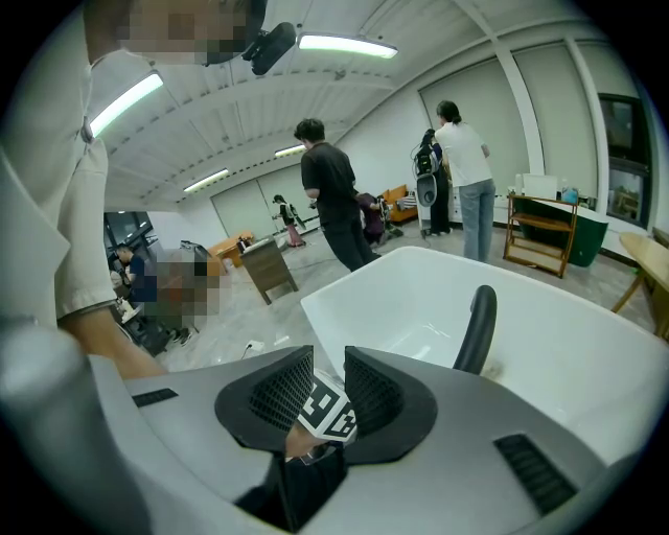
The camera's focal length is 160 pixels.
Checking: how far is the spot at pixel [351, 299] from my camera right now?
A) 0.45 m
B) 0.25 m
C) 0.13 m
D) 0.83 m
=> D
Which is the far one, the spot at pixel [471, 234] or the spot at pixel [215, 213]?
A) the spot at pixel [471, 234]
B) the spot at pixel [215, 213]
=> B
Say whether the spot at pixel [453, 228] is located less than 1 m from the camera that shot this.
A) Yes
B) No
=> B
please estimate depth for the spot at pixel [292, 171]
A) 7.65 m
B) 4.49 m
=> B
